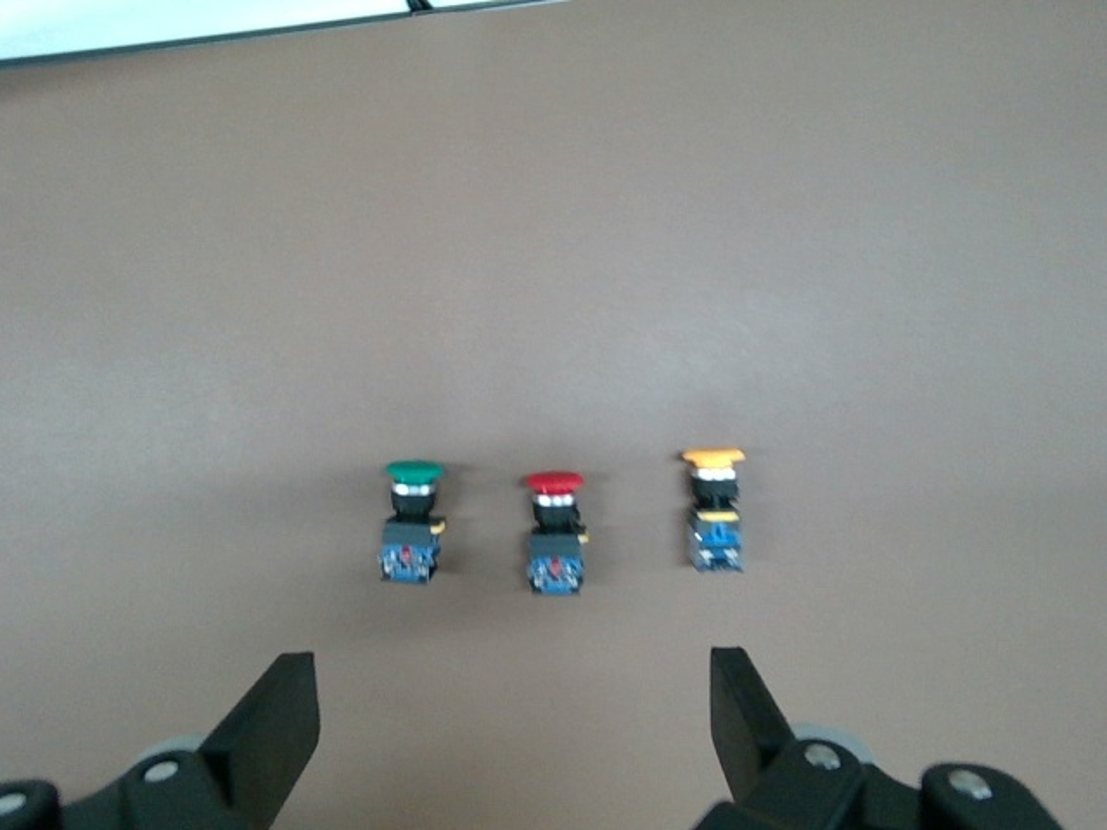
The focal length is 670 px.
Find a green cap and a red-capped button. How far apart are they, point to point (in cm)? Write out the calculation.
Green cap: pixel (417, 474), depth ≈ 44.2 cm
Red-capped button: pixel (556, 483), depth ≈ 43.6 cm
Gap in the image plane ≈ 9.1 cm
Depth gap = 44.2 − 43.6 = 0.6 cm
Straight-line distance = √(gap in the image plane² + depth gap²) = √(9.1² + 0.6²) = 9.1 cm
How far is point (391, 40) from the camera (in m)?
0.463
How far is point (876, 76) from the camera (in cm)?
44.6
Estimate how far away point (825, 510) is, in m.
0.454
